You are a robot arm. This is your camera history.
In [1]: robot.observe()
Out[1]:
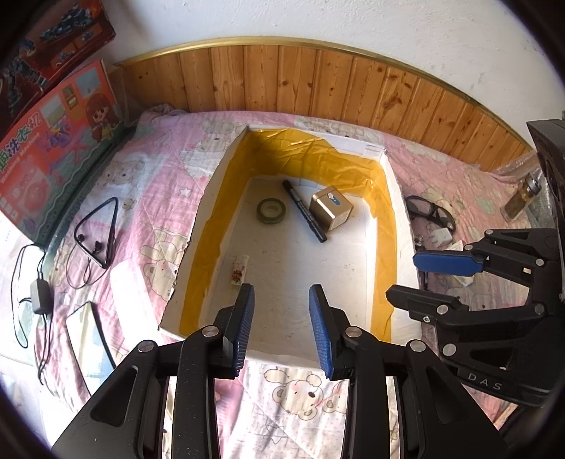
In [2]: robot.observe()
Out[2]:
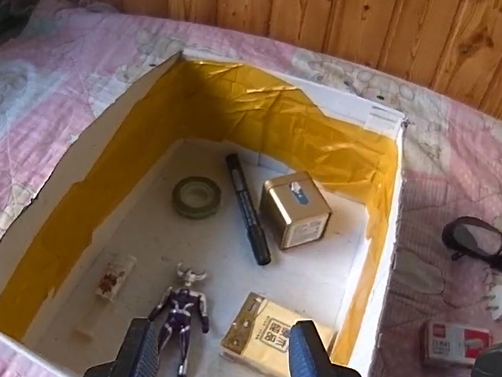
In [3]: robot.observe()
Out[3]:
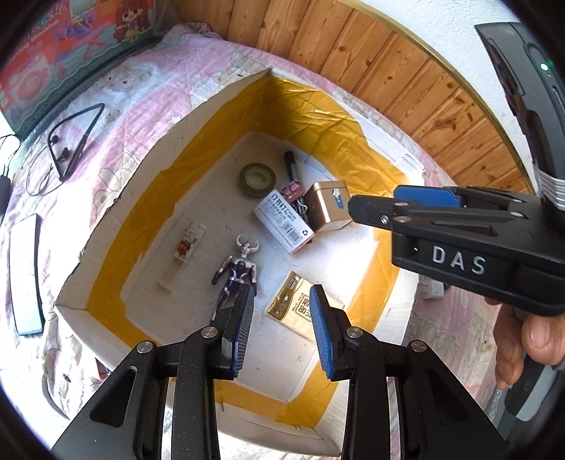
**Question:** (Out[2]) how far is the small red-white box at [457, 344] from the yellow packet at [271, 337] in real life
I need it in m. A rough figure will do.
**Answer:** 0.17 m

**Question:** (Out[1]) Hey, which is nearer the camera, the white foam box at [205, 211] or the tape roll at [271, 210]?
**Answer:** The white foam box

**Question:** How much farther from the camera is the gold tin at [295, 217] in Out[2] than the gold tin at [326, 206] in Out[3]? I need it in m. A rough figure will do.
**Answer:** 0.11 m

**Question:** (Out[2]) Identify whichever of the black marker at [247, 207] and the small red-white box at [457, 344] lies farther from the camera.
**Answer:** The black marker

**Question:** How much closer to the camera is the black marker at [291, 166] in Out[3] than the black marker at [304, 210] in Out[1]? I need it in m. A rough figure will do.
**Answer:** 0.06 m

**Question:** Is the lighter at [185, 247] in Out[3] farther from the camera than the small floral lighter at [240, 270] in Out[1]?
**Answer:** No

